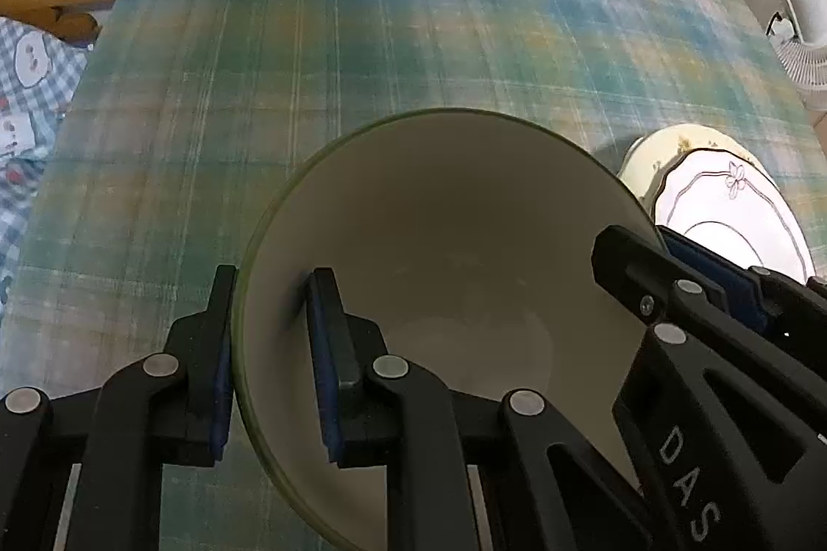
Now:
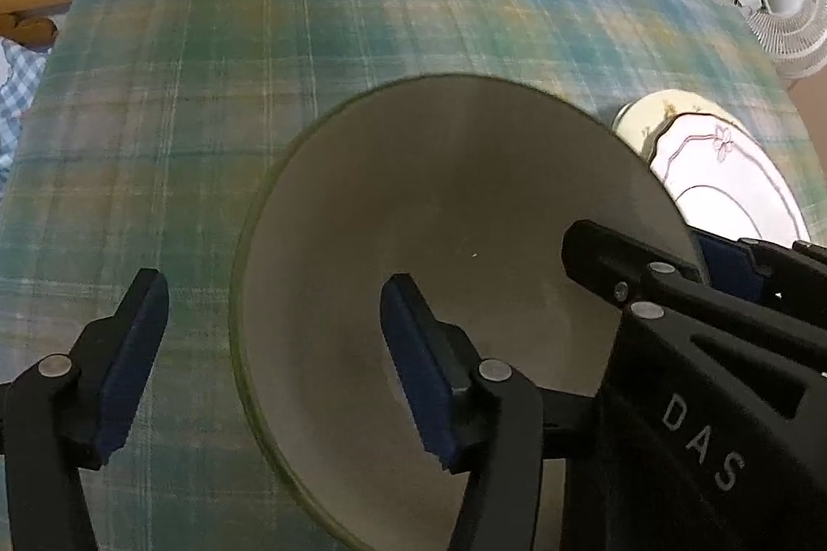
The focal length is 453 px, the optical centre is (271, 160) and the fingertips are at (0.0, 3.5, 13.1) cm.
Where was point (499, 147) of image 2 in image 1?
[503, 177]
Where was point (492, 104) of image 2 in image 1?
[495, 139]
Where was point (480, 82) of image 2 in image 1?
[484, 118]
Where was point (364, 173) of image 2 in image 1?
[372, 195]
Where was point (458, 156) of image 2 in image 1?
[463, 183]
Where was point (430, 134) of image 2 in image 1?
[437, 164]
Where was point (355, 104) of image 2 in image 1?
[365, 134]
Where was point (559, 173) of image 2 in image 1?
[559, 206]
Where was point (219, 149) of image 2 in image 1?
[245, 160]
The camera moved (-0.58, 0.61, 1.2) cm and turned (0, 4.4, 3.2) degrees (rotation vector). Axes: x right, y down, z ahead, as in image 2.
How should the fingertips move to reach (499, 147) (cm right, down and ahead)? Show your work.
Same point in image 1: (503, 177)
Lens distortion: large, but it has little effect on this depth
Corrected for the turn = (503, 177) rotated by (0, -4.4, -3.2) degrees = (461, 165)
Disparity in x = 461 - 499 = -38 px
Pixels from centre = 461 - 271 = 190 px
Depth = (focal length * move right - pixels from centre * move ahead) / disparity = (453 * (-0.58) - 190 * 1.2) / (-38) = (-262.74 - 228) / (-38) = -490.74 / (-38) = 12.9 cm
Right of the camera ~ 7.2 cm
Down from the camera ~ -0.4 cm
From the fingertips = (right, down, depth) - fingertips = (7.2, -0.4, 12.9) - (0.0, 3.5, 13.1) = (7.2, -3.9, -0.2) cm
Would closing now pinch that exact spot? no
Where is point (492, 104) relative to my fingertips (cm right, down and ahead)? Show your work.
Same point in image 1: (495, 139)
Lens distortion: large, but it has little effect on this depth
Corrected for the turn = (495, 139) rotated by (0, -4.4, -3.2) degrees = (452, 129)
Disparity in x = 452 - 492 = -40 px
Pixels from centre = 452 - 271 = 181 px
Depth = (focal length * move right - pixels from centre * move ahead) / disparity = (453 * (-0.58) - 181 * 1.2) / (-40) = (-262.74 - 217.2) / (-40) = -479.94 / (-40) = 12.0 cm
Right of the camera ~ 6.4 cm
Down from the camera ~ -1.7 cm
From the fingertips = (right, down, depth) - fingertips = (6.4, -1.7, 12.0) - (0.0, 3.5, 13.1) = (6.4, -5.2, -1.1) cm
Would closing now pinch that exact spot? no
